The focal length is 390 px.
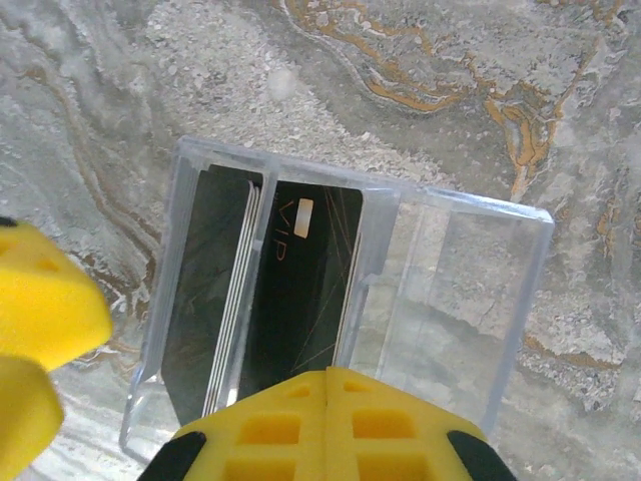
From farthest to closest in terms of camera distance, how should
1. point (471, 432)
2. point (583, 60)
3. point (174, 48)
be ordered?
point (174, 48) → point (583, 60) → point (471, 432)

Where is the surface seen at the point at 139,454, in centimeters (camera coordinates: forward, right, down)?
(17.6, -8.3, 9.7)

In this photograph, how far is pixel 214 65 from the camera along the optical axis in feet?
0.522

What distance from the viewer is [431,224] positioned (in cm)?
14.9

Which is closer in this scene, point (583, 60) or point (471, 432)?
point (471, 432)

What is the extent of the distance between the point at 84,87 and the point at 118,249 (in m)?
0.072

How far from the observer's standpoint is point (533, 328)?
14.5 cm

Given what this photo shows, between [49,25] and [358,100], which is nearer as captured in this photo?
[358,100]

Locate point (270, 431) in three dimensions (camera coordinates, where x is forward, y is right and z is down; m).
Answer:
(0.072, -0.009, 0.035)

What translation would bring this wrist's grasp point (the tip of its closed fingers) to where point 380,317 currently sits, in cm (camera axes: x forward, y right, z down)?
(6.1, 2.2, -0.5)

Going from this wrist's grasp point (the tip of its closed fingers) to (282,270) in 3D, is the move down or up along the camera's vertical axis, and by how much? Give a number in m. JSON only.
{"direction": "up", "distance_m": 0.027}

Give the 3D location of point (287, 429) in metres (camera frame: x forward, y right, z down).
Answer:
(0.071, -0.006, 0.035)

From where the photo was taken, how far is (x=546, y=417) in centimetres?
14.6

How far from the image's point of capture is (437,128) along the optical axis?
146 millimetres

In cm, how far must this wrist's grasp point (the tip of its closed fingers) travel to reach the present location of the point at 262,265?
4.0

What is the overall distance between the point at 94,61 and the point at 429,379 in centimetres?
19.4

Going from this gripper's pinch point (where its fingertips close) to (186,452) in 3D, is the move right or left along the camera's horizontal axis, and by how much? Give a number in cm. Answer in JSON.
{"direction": "left", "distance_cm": 2.2}

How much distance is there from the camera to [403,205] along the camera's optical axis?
0.491 ft

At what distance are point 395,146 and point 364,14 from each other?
0.052 metres

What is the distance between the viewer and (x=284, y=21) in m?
0.153

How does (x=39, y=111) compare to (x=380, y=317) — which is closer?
(x=380, y=317)

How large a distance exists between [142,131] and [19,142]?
2.47 inches

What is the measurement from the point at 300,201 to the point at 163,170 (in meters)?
0.085

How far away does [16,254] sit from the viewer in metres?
0.087

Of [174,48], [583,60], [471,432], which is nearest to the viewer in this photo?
[471,432]

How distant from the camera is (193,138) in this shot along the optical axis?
0.524 ft

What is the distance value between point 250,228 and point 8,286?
56 millimetres
